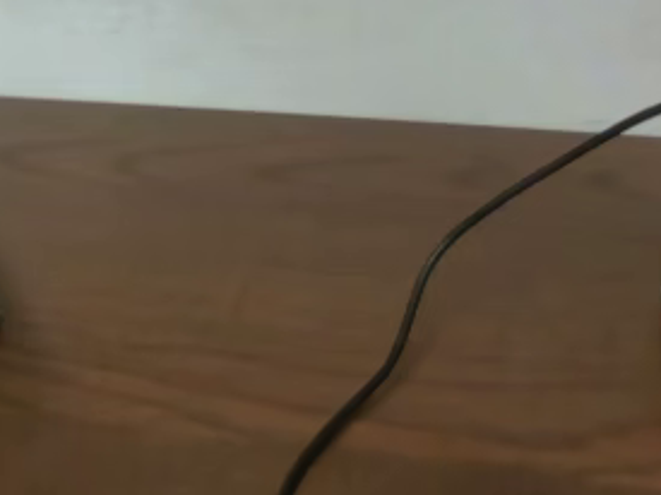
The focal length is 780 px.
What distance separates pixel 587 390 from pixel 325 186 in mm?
228

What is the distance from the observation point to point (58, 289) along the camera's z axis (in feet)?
1.375

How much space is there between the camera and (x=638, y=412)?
0.339m

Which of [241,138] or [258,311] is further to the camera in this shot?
[241,138]

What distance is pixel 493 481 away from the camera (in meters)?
0.308

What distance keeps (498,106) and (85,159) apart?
31.1cm

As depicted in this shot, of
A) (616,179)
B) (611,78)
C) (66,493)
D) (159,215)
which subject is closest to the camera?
(66,493)

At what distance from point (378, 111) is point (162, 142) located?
170mm

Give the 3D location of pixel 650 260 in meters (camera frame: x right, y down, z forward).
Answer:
(0.179, 0.007, 0.437)

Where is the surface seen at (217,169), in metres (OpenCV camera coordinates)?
(-0.078, -0.054, 0.537)

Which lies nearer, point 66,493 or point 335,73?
point 66,493

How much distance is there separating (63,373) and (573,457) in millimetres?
228

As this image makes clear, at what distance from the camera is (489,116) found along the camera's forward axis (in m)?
0.606

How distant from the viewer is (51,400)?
34.7 cm

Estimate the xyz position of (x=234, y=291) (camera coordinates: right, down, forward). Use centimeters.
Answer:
(-5.1, 2.3, 41.6)

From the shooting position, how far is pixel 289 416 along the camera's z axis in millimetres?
338

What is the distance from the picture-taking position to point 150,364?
368 mm

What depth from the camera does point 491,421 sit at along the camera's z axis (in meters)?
0.334

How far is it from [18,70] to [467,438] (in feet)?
1.619

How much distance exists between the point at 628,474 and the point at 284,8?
1.342ft

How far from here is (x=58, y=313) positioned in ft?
1.314

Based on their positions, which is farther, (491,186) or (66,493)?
(491,186)

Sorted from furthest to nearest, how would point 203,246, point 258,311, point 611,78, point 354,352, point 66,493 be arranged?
1. point 611,78
2. point 203,246
3. point 258,311
4. point 354,352
5. point 66,493
